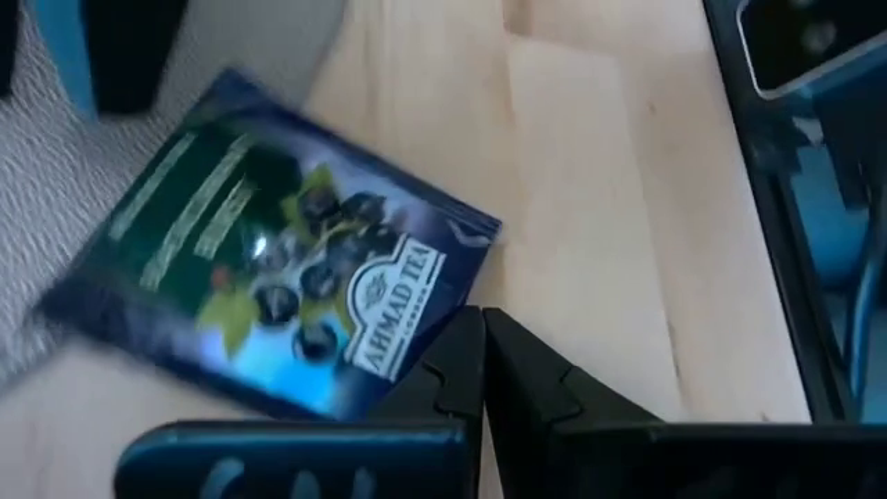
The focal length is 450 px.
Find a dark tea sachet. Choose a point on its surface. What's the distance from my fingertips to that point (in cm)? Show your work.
Where the fingertips would meet: pixel (488, 332), depth: about 11.0 cm
Dark tea sachet: pixel (275, 268), depth: about 9.5 cm
Forward = object depth - fingertip depth = 9.5 - 11.0 = -1.5 cm
Right of the fingertips: about -4.6 cm
Down from the fingertips: about -1.6 cm
Distance = sqrt(forward^2 + right^2 + down^2) = sqrt((-1.5)^2 + (-4.6)^2 + (-1.6)^2) = 5.1 cm
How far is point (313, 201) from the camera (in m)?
0.101
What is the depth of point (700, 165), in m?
0.147
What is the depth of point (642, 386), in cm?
11.8
